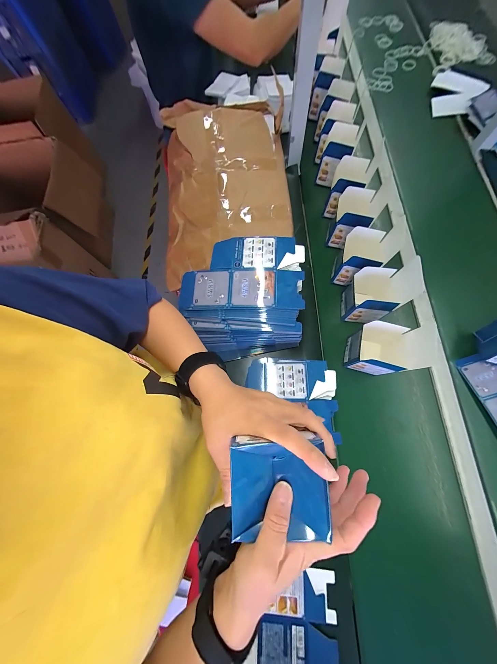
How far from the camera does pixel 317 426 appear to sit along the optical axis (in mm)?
211

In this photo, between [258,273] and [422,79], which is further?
[422,79]

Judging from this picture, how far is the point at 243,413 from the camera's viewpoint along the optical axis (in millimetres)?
213

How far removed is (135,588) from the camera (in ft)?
0.523

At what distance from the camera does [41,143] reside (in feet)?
3.755

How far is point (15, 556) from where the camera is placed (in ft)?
0.420

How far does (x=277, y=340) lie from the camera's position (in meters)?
0.501

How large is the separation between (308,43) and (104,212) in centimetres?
144.4

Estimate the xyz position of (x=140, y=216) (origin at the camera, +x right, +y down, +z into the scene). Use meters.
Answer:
(-0.764, -0.812, 1.559)

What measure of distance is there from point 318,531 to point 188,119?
2.780 feet

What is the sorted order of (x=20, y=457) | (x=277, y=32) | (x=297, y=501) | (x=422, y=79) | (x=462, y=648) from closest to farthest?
(x=20, y=457) → (x=297, y=501) → (x=462, y=648) → (x=277, y=32) → (x=422, y=79)

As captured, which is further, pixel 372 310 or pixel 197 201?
pixel 197 201

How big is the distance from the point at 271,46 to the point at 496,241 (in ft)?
2.932

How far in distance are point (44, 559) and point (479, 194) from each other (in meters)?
1.117

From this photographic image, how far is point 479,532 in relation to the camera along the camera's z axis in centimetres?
42.9

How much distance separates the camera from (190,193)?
0.585 metres

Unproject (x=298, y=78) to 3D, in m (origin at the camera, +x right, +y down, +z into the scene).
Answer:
(0.120, -0.602, 0.525)

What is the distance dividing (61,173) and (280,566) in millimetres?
1873

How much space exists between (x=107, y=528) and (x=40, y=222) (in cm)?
121.7

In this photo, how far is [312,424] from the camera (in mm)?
211

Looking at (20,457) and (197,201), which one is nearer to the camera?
(20,457)

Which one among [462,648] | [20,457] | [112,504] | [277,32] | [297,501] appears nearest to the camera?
[20,457]

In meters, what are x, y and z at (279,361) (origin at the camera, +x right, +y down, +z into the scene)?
(0.067, 0.065, 0.487)
